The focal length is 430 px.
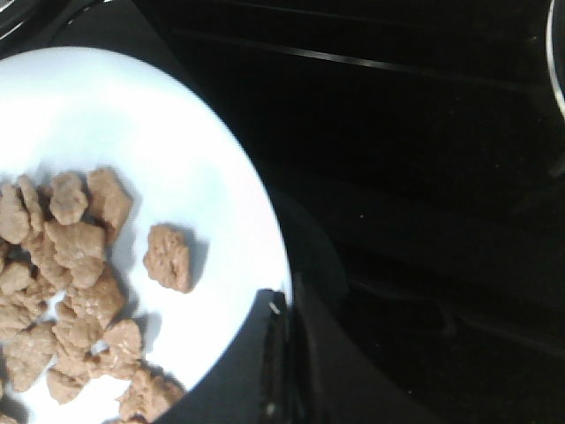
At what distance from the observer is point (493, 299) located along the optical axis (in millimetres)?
159

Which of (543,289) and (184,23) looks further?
(184,23)

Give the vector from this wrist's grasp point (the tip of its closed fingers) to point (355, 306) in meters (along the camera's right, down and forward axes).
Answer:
(0.027, 0.009, 0.054)

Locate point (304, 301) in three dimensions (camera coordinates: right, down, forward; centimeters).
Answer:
(0.6, 2.3, 10.2)

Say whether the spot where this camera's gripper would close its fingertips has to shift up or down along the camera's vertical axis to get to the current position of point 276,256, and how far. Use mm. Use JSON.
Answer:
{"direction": "up", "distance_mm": 18}

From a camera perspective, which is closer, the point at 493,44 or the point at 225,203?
the point at 225,203

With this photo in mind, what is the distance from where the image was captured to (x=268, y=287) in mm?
113

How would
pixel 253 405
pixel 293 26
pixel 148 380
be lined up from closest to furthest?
1. pixel 253 405
2. pixel 148 380
3. pixel 293 26

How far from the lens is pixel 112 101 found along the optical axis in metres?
0.129

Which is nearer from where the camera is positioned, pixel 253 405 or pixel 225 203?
pixel 253 405

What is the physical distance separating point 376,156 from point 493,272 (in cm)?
6.3

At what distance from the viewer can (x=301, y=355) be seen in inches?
3.48

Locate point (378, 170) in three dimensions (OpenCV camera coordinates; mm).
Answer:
(41, -13, 181)

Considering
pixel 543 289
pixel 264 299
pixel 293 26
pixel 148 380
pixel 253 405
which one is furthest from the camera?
pixel 293 26

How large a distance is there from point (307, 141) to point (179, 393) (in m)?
0.112

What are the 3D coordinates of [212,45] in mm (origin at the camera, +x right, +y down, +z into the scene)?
(-33, -77, 215)

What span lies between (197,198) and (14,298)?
0.071m

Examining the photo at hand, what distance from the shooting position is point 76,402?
144 millimetres

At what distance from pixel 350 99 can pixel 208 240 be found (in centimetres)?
9.8

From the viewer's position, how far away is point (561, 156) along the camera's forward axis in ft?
0.541

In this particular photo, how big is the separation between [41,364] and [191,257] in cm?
6.2

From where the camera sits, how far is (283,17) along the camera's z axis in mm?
209

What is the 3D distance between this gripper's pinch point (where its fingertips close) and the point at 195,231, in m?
0.040

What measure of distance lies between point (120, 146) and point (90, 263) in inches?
1.49

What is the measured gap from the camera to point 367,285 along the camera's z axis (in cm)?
17.1

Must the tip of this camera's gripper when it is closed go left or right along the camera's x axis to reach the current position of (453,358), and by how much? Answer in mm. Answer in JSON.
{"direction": "right", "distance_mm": 59}

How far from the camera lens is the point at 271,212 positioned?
10.9cm
